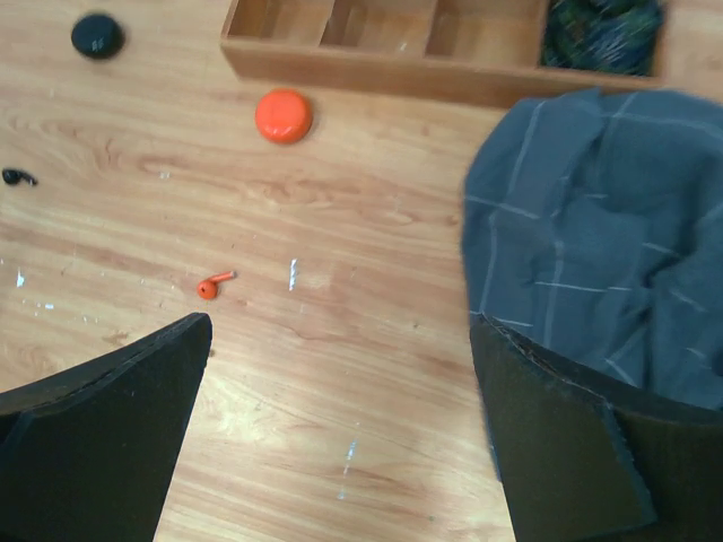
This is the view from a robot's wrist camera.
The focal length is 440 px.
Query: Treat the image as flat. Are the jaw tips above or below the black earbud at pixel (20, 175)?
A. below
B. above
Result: A.
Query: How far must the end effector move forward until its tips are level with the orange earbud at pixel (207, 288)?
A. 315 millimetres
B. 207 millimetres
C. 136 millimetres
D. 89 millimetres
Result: C.
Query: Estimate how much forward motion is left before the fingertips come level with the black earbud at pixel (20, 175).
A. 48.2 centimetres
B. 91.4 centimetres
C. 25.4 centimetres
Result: C.
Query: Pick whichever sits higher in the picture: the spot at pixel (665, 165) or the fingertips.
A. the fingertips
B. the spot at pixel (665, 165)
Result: B.
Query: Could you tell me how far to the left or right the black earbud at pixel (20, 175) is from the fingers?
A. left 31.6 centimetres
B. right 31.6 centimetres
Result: A.
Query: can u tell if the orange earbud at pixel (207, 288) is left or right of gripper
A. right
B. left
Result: B.
